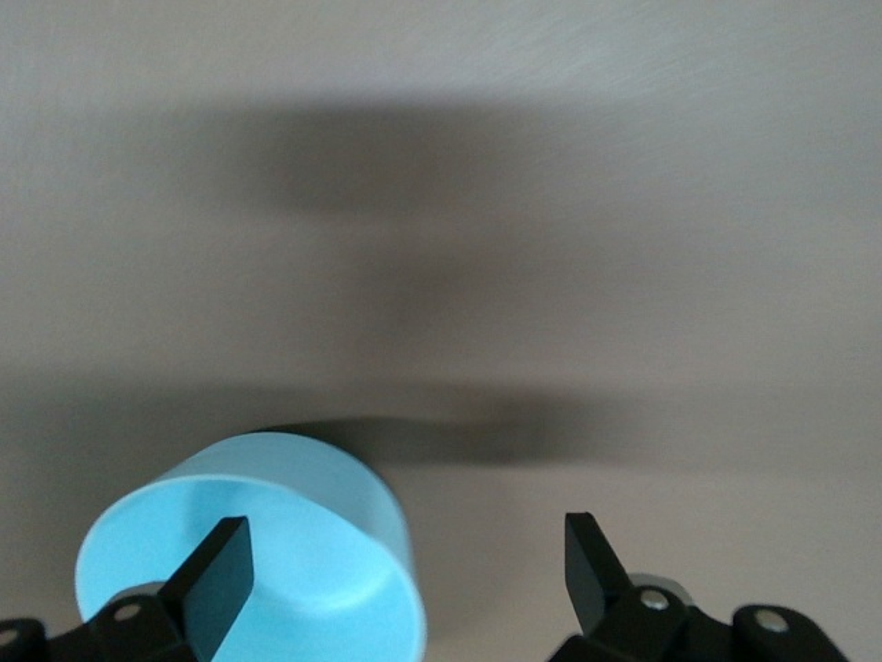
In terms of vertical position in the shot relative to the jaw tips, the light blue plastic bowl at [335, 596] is further down.
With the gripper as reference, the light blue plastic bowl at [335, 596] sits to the left.
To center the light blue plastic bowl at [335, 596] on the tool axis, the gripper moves 4 cm to the left and 6 cm down.
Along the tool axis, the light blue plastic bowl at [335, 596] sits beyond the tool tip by 6 cm.
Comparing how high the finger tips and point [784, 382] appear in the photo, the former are lower.
